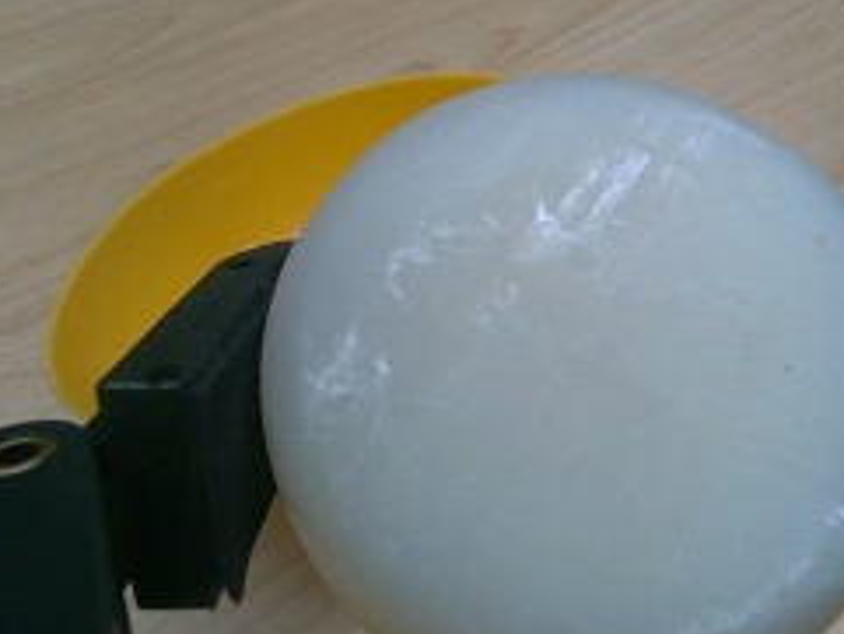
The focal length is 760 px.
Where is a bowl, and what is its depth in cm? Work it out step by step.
Position in the image: (201, 225)
Endpoints: (46, 361), (383, 81)
Size in the image = √((383 − 46)² + (361 − 81)²) = 438 px
Real size ≈ 9.1 cm
Depth = focal length × real size ÷ size in the image = 760 × 9.1 ÷ 438 = 15.8 cm
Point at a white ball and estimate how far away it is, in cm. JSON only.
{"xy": [593, 369], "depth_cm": 5.9}
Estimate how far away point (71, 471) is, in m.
0.06
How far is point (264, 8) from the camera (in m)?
0.27
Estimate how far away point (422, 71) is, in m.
0.26
